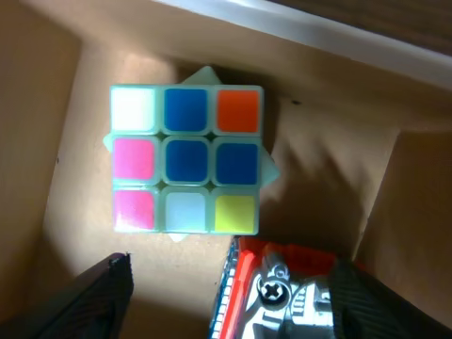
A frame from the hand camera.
**how wide would u say the colourful puzzle cube at (186, 127) is**
5.6 cm

